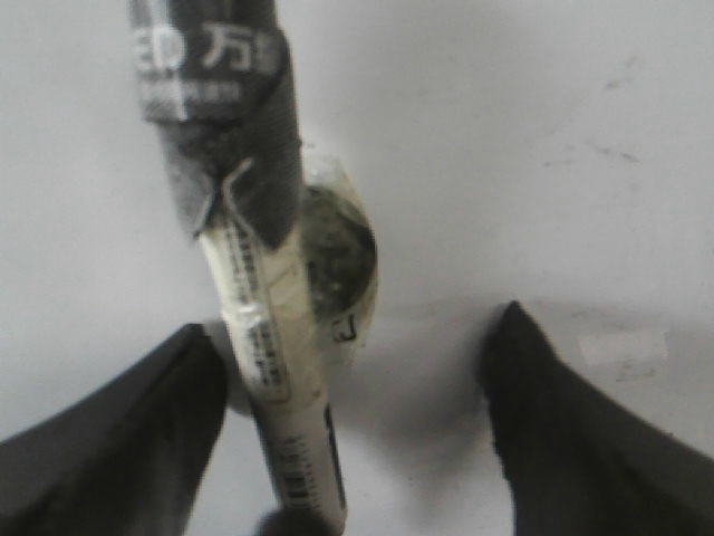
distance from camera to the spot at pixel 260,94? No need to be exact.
About 0.09 m.
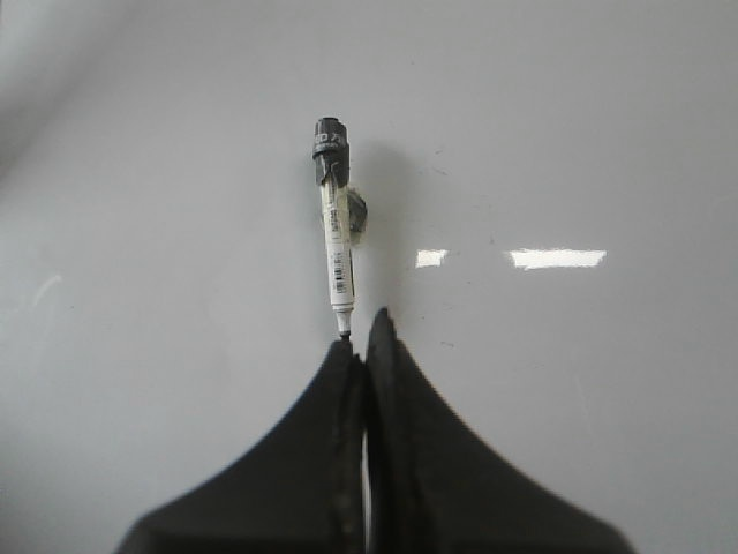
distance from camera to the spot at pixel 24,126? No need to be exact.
About 0.39 m.
